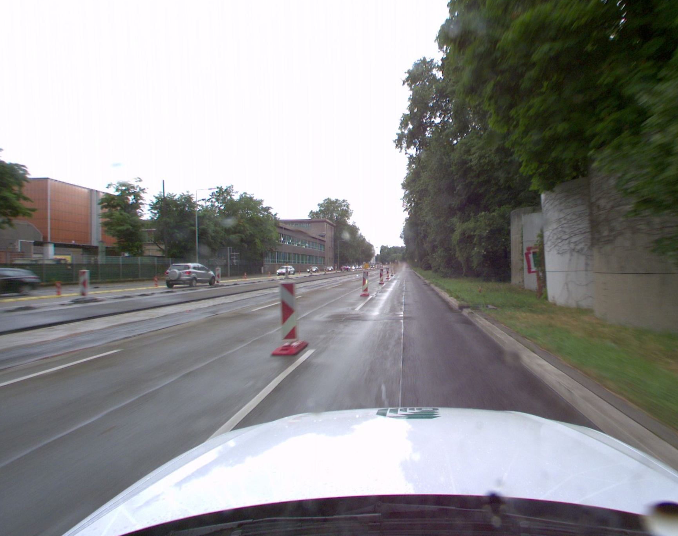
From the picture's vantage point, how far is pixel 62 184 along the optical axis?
59053 millimetres

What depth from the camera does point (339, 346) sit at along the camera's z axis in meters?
7.21

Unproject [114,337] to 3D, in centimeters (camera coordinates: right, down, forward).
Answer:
(-467, 146, 915)

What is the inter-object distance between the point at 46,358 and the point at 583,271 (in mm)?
13463

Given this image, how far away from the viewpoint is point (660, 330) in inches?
253

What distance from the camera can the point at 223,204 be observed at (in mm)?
65552

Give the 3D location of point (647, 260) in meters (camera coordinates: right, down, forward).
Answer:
(6.50, -0.15, 7.02)

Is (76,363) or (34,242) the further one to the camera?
(34,242)

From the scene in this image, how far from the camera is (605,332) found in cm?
688

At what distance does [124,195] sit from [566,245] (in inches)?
1752

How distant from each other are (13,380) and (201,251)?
170 feet

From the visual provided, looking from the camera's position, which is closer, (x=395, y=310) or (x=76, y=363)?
(x=76, y=363)

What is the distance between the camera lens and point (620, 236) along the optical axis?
768cm

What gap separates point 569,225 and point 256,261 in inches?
2518

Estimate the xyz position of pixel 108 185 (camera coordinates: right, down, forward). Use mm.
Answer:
(-22771, -8387, 43469)

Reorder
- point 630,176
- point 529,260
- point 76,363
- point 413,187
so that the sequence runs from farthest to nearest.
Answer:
1. point 413,187
2. point 529,260
3. point 76,363
4. point 630,176

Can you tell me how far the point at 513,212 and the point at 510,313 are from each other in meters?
13.8

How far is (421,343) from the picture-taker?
7.25 m

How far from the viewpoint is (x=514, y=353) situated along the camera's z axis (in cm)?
611

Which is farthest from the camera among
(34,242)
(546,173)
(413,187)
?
(34,242)

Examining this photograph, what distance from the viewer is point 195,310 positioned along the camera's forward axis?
13.9 meters

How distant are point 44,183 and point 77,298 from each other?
155 feet

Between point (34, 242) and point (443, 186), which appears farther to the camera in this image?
point (34, 242)
